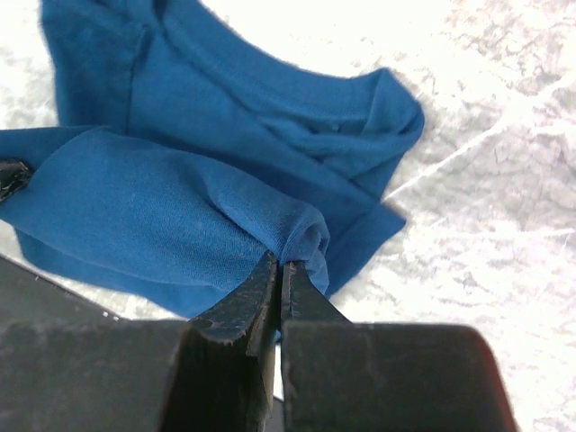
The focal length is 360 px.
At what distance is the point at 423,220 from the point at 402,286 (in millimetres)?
55

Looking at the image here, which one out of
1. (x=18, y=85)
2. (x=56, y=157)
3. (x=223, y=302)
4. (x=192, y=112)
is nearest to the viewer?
(x=223, y=302)

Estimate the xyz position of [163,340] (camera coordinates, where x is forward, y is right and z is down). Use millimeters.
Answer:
(33, -12, 12)

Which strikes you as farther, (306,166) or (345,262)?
(345,262)

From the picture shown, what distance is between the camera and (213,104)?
0.222 m

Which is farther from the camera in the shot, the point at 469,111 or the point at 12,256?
the point at 12,256

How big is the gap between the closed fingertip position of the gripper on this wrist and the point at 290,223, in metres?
0.017

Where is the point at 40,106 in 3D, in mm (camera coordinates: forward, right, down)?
(253, -184, -78)

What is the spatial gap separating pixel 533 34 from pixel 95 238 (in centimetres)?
23.8

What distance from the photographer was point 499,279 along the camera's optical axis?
0.238 meters

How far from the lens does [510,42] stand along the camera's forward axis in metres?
0.181

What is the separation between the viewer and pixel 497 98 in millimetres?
193

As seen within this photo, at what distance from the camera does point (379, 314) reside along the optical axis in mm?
271

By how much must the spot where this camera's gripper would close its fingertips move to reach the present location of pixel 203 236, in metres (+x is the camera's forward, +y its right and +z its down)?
(0.005, -0.034, -0.009)

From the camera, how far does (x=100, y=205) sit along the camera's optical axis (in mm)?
164

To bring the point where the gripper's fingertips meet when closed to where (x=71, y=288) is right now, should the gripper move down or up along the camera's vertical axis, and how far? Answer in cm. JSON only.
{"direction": "down", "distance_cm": 5.2}

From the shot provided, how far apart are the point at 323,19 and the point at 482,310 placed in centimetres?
22.0

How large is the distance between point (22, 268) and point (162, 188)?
27.3 cm

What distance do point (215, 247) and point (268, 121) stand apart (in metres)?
0.098

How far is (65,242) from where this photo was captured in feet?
0.567

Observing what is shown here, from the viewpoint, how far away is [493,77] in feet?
0.619

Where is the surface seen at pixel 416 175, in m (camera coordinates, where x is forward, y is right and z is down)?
(0.220, 0.075, -0.024)

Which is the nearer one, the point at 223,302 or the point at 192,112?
the point at 223,302

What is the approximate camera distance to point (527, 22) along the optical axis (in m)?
0.175

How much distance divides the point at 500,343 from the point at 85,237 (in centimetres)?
28.2

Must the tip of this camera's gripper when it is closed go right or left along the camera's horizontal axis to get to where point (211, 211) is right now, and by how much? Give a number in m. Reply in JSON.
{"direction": "left", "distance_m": 0.031}

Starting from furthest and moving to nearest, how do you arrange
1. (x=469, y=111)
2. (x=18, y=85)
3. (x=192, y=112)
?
(x=18, y=85)
(x=192, y=112)
(x=469, y=111)
